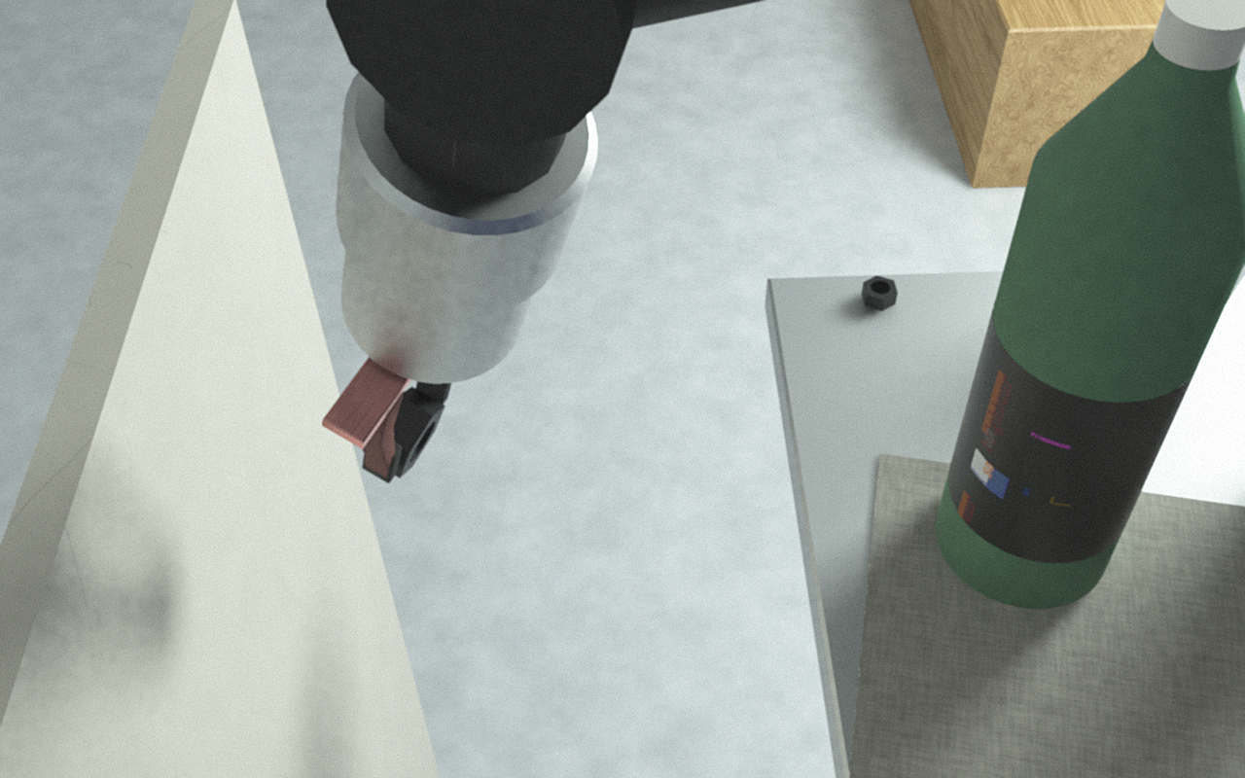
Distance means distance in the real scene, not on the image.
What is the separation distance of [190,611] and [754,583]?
1.225m

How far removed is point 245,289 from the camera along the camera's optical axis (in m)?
0.676

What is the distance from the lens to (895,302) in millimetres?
797

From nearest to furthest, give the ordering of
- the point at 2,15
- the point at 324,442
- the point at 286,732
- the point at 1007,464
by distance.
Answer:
the point at 1007,464
the point at 286,732
the point at 324,442
the point at 2,15

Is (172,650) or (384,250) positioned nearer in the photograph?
(384,250)

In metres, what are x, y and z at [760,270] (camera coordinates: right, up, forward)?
(0.228, 0.195, 2.144)

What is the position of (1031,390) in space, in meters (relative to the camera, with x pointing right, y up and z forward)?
(0.173, -0.001, 0.549)

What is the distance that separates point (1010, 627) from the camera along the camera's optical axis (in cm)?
64.0

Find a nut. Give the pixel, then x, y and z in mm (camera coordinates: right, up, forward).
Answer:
(882,288), at (161, 62, 803)

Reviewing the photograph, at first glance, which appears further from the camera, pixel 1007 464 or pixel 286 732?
pixel 286 732

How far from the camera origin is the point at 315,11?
2703 mm

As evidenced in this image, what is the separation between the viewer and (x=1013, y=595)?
643 mm

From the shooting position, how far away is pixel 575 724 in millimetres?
1595

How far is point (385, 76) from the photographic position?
29.9 centimetres

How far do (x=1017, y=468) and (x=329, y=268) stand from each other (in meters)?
1.732

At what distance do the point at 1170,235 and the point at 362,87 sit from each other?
0.969ft

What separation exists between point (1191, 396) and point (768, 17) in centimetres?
206.6

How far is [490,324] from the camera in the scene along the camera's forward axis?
415mm
